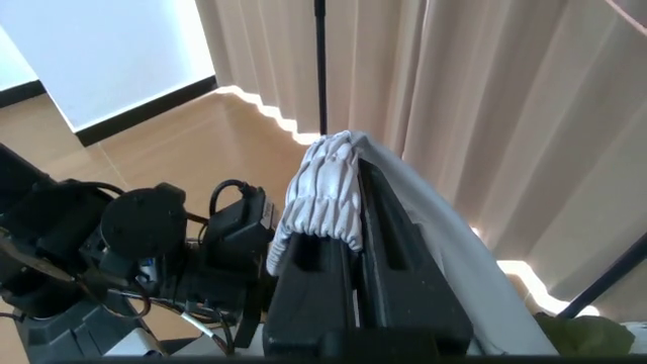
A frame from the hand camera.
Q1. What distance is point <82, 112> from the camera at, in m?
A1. 1.75 m.

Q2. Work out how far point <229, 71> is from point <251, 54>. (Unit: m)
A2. 0.26 m.

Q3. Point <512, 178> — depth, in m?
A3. 0.86 m.

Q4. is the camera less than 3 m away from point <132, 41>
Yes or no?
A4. Yes.

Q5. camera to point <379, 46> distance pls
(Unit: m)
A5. 0.89 m.

